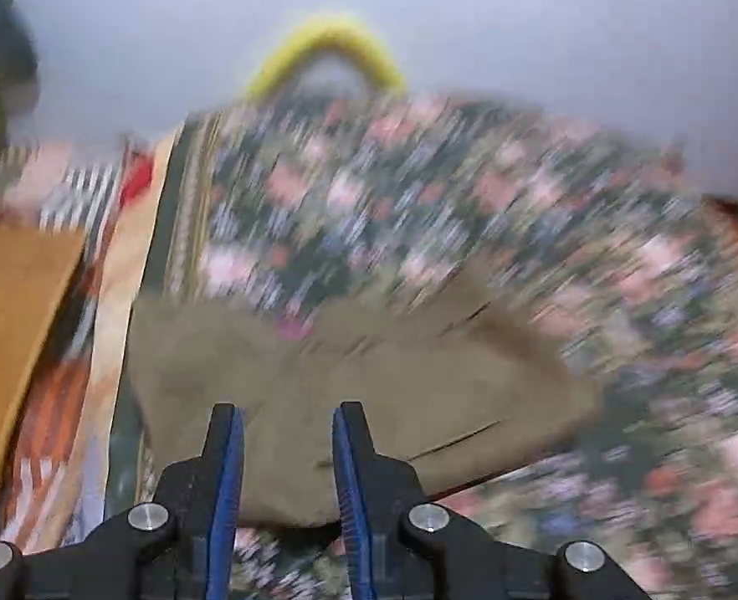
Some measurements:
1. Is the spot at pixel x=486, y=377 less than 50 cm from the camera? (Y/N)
Y
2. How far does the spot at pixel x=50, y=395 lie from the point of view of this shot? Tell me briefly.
Around 44.7 cm.
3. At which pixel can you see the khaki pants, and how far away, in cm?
x=419, y=387, 34.5 cm
